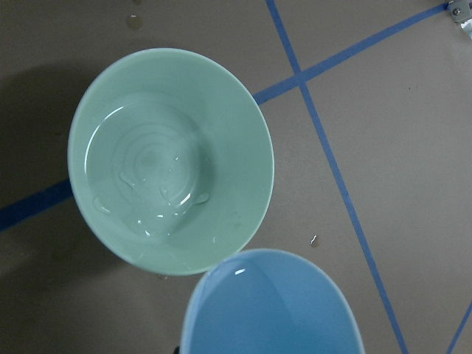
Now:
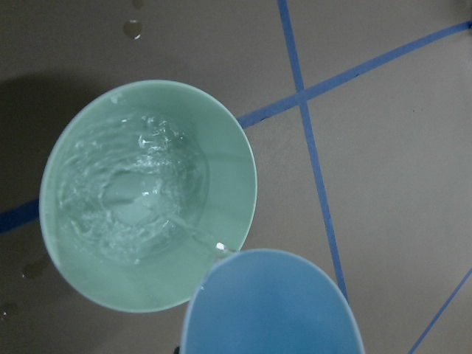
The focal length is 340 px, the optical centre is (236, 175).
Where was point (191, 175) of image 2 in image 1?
[206, 154]
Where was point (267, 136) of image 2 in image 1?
[273, 116]
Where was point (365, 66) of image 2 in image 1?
[354, 48]
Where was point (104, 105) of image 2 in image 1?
[118, 75]
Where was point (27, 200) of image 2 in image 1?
[53, 182]
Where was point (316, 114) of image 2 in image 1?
[316, 94]
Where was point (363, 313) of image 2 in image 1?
[400, 295]
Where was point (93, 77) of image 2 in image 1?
[103, 66]
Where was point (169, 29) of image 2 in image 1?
[168, 20]
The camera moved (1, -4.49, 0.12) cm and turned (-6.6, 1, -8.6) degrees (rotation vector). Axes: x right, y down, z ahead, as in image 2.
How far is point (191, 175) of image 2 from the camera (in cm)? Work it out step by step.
Match in image 1: (206, 154)
Lens distortion: small
Corrected for the turn = (206, 154) rotated by (6.6, -1, 8.6) degrees = (206, 110)
Shift in y = 110 − 175 = -65 px
Pixels from centre = 110 − 175 = -65 px
Depth = (focal length × move down − pixels from centre × move ahead) ÷ shift = (340 × (-4.49) − (-65) × 0.12) ÷ (-65) = (-1526.6 − (-7.8)) ÷ (-65) = -1518.8 ÷ (-65) = 23.4 cm
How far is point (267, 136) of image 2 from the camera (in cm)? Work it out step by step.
Match in image 1: (273, 116)
Lens distortion: small
Corrected for the turn = (273, 116) rotated by (6.6, -1, 8.6) degrees = (279, 81)
Shift in y = 81 − 136 = -55 px
Pixels from centre = 81 − 175 = -94 px
Depth = (focal length × move down − pixels from centre × move ahead) ÷ shift = (340 × (-4.49) − (-94) × 0.12) ÷ (-55) = (-1526.6 − (-11.28)) ÷ (-55) = -1515.32 ÷ (-55) = 27.6 cm
